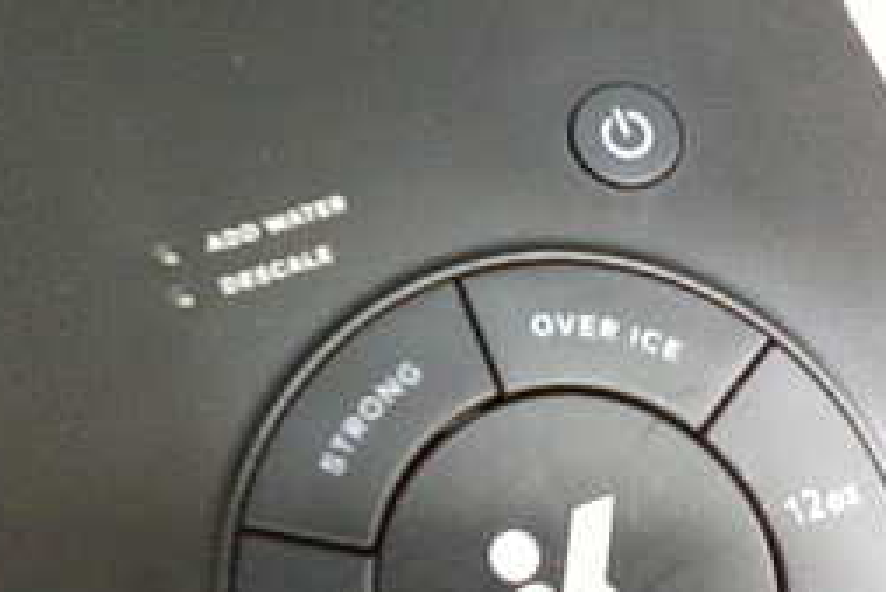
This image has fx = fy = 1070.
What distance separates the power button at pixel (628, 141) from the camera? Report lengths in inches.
Approx. 5 in.
